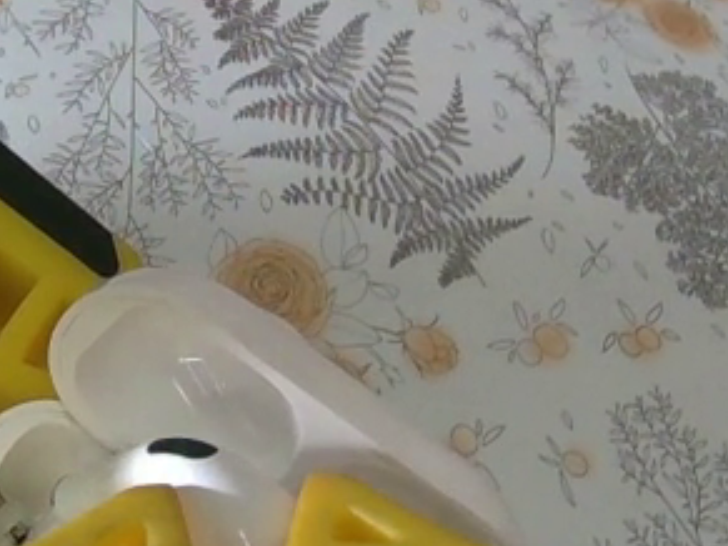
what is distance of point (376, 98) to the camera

Roughly 391 mm from the viewpoint.

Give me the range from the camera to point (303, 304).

Approximately 340 mm.

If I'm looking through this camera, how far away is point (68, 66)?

It's about 361 mm away.

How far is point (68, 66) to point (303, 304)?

130 mm or so.

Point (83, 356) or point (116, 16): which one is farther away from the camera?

Point (116, 16) is the more distant one.

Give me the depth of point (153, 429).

Roughly 106 mm.

